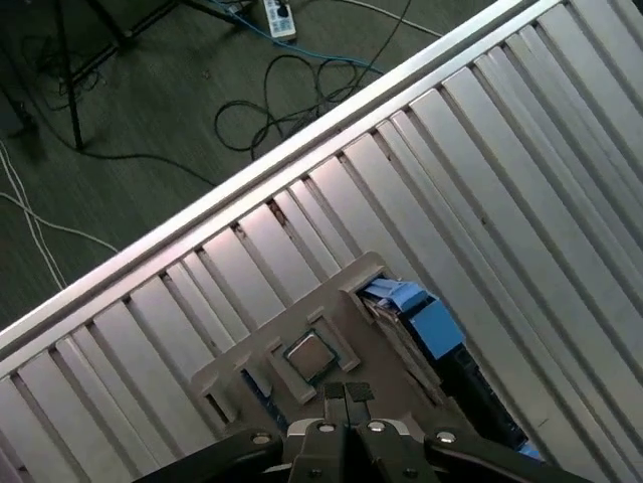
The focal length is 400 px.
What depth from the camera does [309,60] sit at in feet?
4.12

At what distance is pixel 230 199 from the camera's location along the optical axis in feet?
1.25

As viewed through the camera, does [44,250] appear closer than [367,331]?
No

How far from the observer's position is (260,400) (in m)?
0.34

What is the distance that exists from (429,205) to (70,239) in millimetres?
1179

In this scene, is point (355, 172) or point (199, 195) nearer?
point (355, 172)

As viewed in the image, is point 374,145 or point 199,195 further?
point 199,195

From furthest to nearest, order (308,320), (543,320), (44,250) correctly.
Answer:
(44,250), (543,320), (308,320)

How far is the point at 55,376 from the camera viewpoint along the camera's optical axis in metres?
0.36

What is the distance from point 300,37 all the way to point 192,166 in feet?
1.75

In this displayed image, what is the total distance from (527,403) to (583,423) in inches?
2.27

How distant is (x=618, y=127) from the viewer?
0.40 meters

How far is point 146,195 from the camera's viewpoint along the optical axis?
1210mm

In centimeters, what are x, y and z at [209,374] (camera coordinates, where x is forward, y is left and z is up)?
(35.7, 9.8, -11.5)

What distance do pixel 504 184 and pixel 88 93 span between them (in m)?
1.28

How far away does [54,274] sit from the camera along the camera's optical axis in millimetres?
1185

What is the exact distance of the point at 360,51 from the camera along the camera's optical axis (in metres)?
1.27

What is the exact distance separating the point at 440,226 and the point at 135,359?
311 mm

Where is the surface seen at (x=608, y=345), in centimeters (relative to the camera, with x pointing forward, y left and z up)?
(38.3, -28.1, -9.7)

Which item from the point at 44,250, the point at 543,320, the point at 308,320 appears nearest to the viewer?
the point at 308,320

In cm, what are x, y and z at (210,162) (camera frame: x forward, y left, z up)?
(122.5, 33.4, 25.7)

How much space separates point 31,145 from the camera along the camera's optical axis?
1199mm

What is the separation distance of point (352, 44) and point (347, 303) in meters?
1.14
